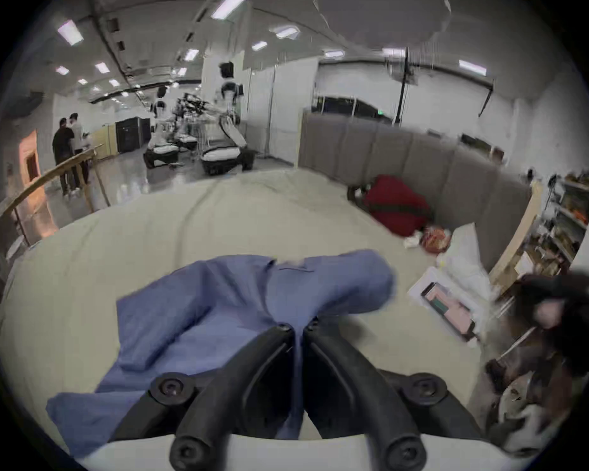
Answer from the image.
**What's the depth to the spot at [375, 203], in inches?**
22.0in.

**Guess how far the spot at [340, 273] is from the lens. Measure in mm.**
156mm.

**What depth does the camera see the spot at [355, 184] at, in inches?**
26.7in.

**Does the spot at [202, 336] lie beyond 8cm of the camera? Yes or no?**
Yes.

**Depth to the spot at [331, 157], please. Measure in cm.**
80.7cm.

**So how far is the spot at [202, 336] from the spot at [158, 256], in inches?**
11.4in.

